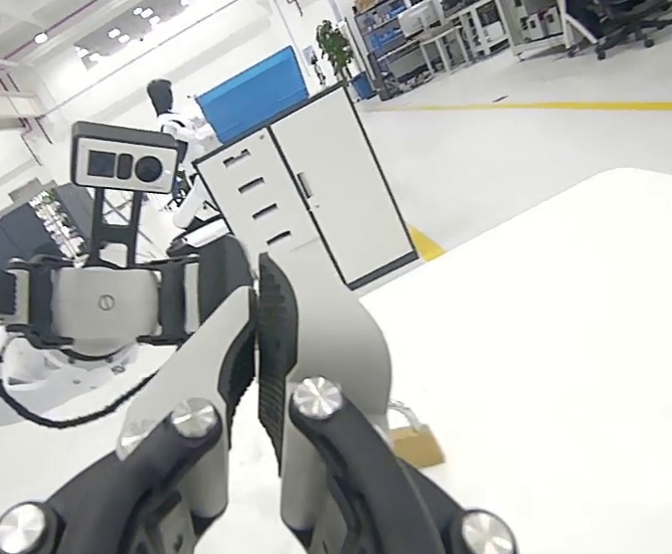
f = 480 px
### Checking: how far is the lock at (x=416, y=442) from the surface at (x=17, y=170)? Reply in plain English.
Estimated: 6.21 meters.

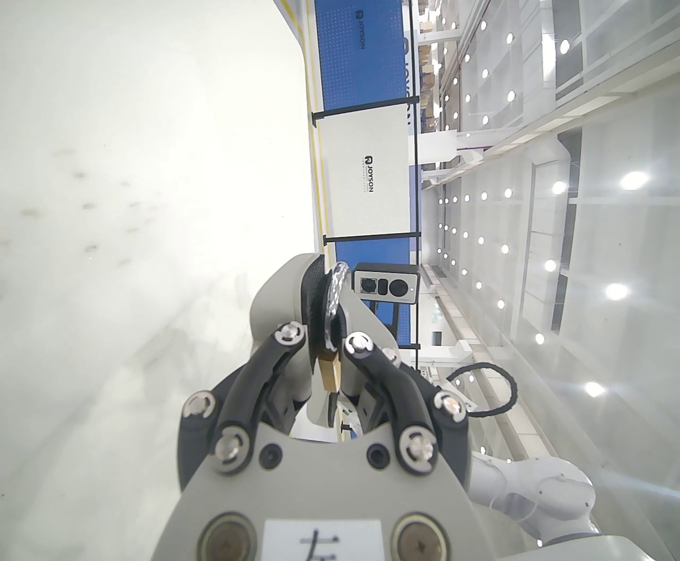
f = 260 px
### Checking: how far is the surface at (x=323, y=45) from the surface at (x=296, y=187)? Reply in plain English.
Estimated: 3.02 meters.

